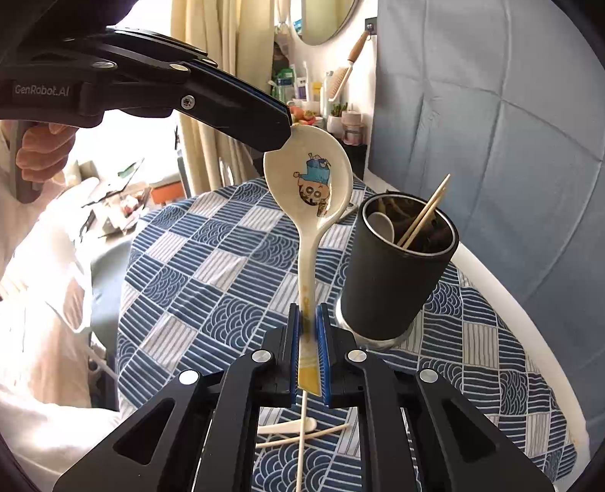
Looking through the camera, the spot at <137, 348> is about 26 centimetres away.
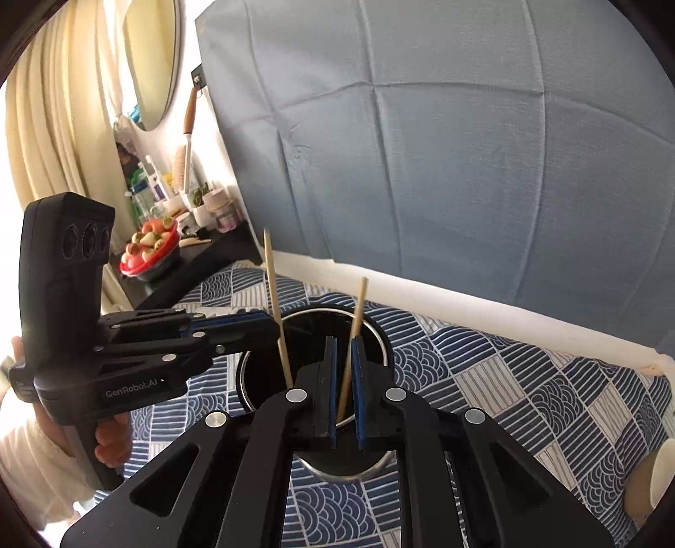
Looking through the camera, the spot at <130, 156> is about 74 centimetres away.
